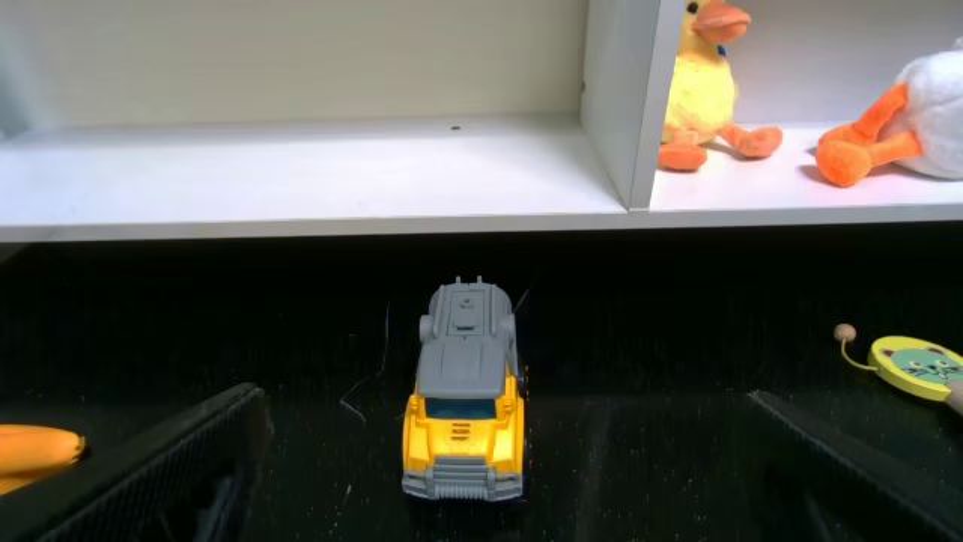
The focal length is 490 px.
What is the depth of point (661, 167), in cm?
34.0
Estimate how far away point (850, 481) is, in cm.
6.7
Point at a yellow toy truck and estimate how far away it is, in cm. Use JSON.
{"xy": [462, 438], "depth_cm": 21.7}
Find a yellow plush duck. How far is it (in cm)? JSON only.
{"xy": [703, 92], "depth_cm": 33.4}
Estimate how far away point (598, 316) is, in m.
0.357
